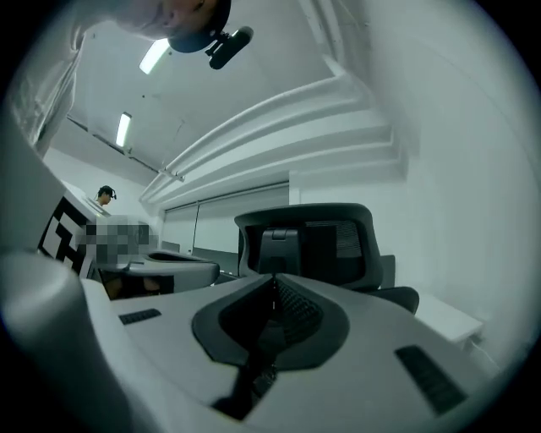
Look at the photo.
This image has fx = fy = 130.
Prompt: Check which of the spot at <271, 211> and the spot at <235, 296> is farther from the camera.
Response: the spot at <271, 211>

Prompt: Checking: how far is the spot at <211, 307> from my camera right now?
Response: 0.056 m

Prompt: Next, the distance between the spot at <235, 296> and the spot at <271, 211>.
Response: 0.185 m

